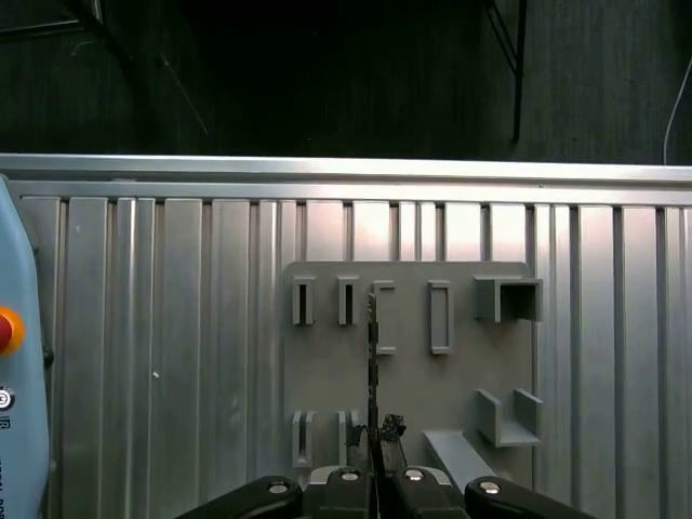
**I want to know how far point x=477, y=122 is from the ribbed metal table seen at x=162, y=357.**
about 108.2 centimetres

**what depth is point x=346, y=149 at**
about 116.4 centimetres

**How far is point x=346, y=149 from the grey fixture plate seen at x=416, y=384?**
about 91.1 centimetres

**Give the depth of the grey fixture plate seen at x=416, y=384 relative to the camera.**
about 35.3 centimetres

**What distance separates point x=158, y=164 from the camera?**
about 35.3 centimetres

